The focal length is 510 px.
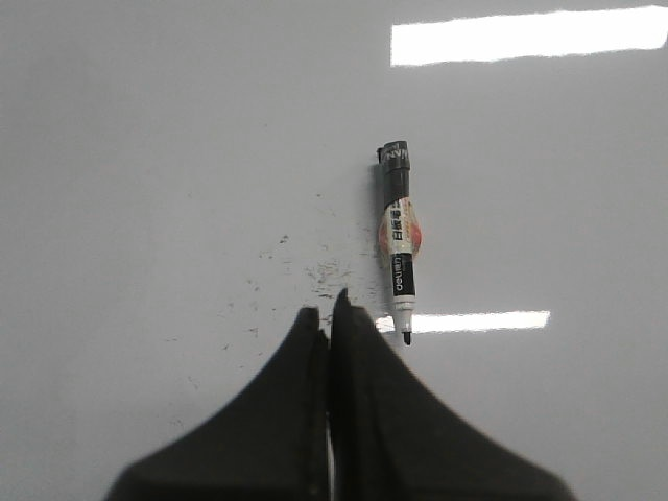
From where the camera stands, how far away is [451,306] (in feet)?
1.16

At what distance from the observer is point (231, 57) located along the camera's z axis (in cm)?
39.8

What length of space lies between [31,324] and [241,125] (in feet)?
0.66

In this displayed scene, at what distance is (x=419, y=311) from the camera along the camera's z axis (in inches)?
13.86

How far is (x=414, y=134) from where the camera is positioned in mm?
382

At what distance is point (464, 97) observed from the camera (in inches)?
15.26

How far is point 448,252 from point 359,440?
0.990 feet

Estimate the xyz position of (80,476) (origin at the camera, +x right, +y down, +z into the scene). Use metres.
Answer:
(-0.162, 0.158, 0.331)

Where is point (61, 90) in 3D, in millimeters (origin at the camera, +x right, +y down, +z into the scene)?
(-207, -105, 394)

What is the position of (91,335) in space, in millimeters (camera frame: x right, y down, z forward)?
(-165, 72, 352)

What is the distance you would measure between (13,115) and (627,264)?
0.46 m

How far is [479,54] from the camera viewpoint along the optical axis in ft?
1.29

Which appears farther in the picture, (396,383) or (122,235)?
(122,235)

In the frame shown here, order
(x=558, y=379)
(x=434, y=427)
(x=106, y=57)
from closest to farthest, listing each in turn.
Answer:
(x=434, y=427) < (x=558, y=379) < (x=106, y=57)

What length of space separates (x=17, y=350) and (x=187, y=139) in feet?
0.61

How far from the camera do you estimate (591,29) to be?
0.40 m

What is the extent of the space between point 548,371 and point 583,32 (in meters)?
0.25

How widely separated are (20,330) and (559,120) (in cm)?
40.9

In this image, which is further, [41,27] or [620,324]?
[41,27]

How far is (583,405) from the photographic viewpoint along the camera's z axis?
336 millimetres

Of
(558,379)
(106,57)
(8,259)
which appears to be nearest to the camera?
(558,379)

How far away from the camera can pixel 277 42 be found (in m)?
0.40

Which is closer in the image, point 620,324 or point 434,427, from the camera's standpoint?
point 434,427
